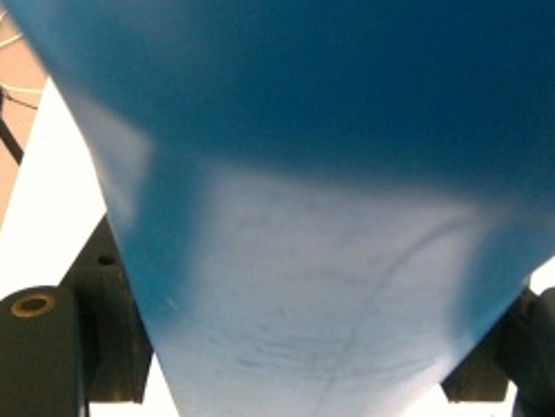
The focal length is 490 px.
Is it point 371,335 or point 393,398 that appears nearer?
point 371,335

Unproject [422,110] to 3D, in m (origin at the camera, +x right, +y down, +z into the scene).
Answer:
(0.010, -0.007, 0.035)

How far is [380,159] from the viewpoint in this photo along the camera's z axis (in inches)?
1.50

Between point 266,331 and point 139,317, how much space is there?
1.06 inches

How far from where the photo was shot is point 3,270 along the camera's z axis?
0.989 ft

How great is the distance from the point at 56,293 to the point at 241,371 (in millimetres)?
30

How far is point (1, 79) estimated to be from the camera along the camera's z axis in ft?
4.656

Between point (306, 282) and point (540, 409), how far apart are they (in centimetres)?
4.6

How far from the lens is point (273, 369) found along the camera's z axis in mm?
71

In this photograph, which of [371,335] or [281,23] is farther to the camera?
[371,335]

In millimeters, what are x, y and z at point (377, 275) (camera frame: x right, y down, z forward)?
(10, 7, 50)

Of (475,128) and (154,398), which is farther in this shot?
(154,398)

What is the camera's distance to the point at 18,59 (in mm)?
1479

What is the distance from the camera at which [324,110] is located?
0.118 feet

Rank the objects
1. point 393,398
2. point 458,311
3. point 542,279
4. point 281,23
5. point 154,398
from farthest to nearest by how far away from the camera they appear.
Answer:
point 542,279 > point 154,398 > point 393,398 > point 458,311 > point 281,23

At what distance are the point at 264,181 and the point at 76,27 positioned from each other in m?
0.019

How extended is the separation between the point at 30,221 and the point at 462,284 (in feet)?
1.090

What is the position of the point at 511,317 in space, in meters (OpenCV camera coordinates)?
(0.036, 0.017, 0.078)

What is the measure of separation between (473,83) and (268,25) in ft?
0.048

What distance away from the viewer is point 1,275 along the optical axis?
300mm

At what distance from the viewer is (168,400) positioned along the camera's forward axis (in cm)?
26.4

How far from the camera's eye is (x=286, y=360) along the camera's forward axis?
0.068 meters

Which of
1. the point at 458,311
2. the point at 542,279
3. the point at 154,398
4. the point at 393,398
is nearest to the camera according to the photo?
the point at 458,311
